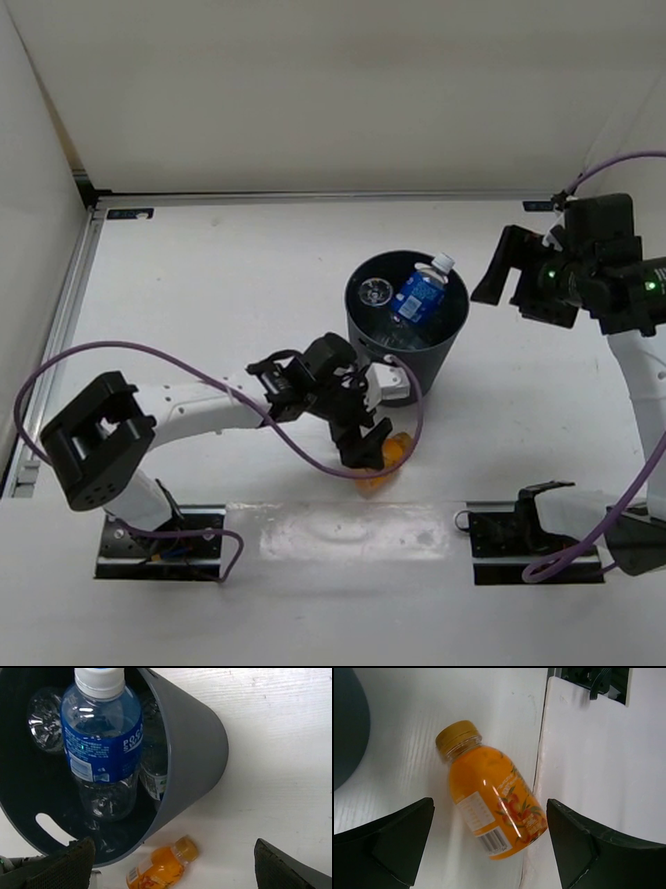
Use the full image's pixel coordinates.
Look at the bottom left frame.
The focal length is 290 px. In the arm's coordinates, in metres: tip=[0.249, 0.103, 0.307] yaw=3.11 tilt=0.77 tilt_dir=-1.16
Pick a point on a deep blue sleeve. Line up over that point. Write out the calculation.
Deep blue sleeve: pixel (108, 750)
Where the gripper would land: (260, 784)
Error right in the image ≈ -0.077 m
Error up in the image ≈ 0.048 m
Image right, in the arm's axes = (cos(yaw), sin(yaw)) = (cos(3.11), sin(3.11)) = (-1.000, 0.032)
Image up, in the arm's axes = (-sin(yaw), cos(yaw)) = (-0.032, -1.000)
Move = error right · image right + error up · image up = -0.077 · (-1.000, 0.032) + 0.048 · (-0.032, -1.000) = (0.075, -0.050) m
New position = tip + move = (0.249, 0.103) + (0.075, -0.050) = (0.324, 0.053) m
Distance to move = √(0.075² + (-0.050)²) = 0.090 m
Already lined up (within 0.02 m)? 0.090 ≥ 0.02, so no
